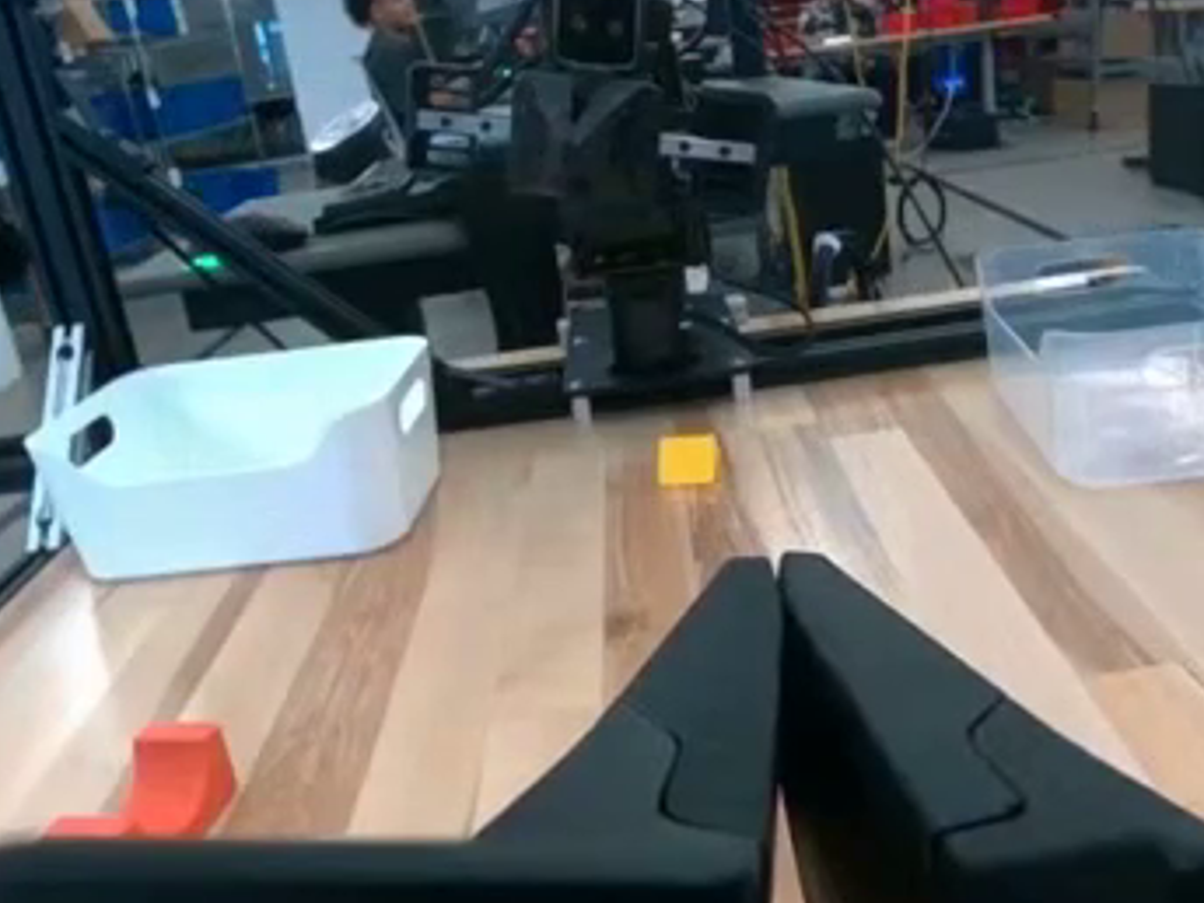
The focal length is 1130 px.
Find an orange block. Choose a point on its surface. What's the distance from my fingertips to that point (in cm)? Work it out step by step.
Where the fingertips would meet: at (778, 608), depth ≈ 10.9 cm
Orange block: at (180, 761), depth ≈ 39.3 cm
Forward = object depth - fingertip depth = 39.3 - 10.9 = 28.4 cm
Right of the fingertips ≈ -18.2 cm
Down from the fingertips ≈ 10.2 cm
Total distance = sqrt(forward^2 + right^2 + down^2) = sqrt(28.4^2 + (-18.2)^2 + 10.2^2) = 35.2 cm
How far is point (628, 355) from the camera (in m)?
0.764
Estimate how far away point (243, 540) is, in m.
0.566
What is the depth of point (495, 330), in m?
1.211
